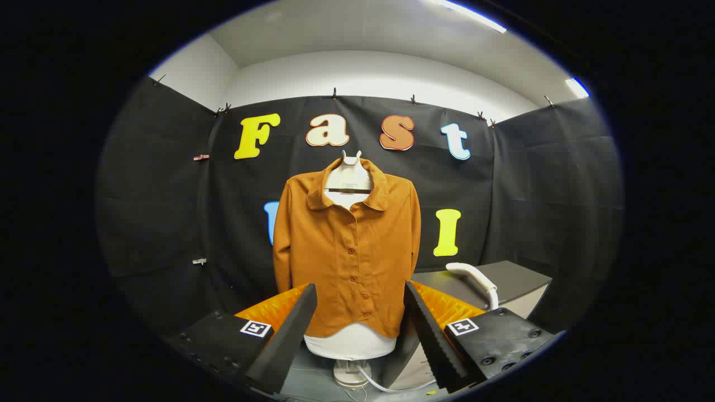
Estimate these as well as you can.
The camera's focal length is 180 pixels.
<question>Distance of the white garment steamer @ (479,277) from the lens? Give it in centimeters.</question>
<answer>44.8 cm</answer>
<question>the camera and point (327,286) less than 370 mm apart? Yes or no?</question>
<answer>No</answer>
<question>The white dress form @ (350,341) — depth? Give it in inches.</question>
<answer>17.9 in</answer>
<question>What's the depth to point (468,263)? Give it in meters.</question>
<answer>1.023 m</answer>
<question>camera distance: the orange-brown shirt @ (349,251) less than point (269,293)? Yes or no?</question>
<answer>Yes</answer>
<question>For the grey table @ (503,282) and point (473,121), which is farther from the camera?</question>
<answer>Point (473,121)</answer>
